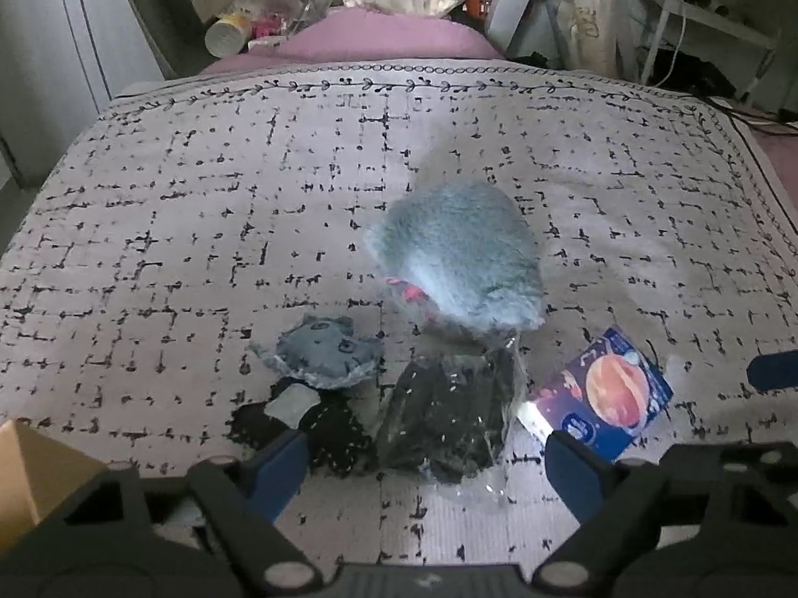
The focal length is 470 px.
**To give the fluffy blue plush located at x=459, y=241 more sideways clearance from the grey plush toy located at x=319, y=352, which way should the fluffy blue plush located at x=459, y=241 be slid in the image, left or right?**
right

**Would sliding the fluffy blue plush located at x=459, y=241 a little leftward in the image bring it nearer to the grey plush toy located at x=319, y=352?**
yes

